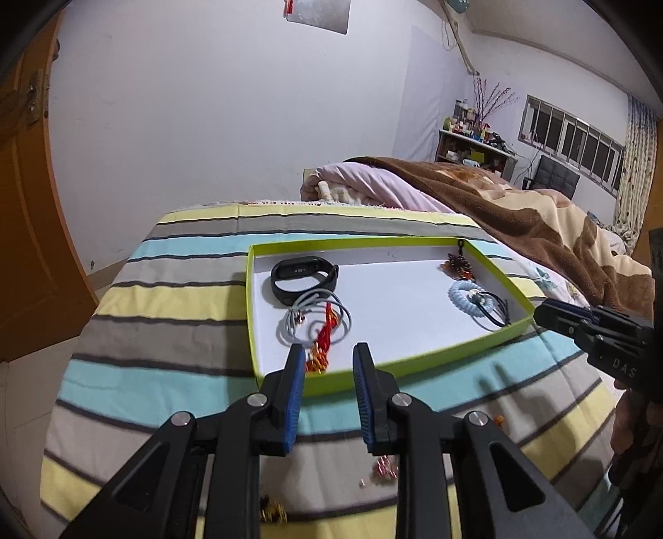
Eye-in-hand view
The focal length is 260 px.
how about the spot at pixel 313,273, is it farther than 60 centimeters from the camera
no
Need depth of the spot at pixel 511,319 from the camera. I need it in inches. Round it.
9 inches
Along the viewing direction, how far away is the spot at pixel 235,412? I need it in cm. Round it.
7 centimeters
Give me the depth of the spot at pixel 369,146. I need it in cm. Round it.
154 centimeters
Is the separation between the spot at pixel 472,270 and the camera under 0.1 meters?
no
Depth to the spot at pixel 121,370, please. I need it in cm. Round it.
14 centimeters
